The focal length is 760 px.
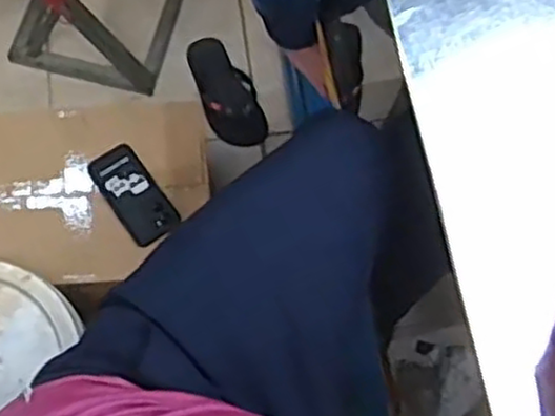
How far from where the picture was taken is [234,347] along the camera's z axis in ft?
2.015

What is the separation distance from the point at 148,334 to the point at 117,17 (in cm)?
105.7

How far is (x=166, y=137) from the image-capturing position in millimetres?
1204

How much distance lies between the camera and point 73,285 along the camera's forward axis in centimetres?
112.9

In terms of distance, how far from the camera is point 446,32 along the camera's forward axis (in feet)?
2.306

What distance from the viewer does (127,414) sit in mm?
490

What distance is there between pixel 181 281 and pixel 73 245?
0.572m

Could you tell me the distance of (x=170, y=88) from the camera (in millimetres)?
1473

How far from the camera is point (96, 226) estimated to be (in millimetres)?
1158

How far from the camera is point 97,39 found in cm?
129.6

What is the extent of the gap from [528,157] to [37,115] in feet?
2.601

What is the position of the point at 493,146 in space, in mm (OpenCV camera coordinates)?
(191, -55, 690)

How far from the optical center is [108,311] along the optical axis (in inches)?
24.54

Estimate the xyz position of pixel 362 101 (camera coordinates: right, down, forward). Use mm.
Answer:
(112, -144, 1031)

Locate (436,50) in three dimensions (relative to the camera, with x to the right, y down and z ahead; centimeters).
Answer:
(14.3, -14.2, 69.3)
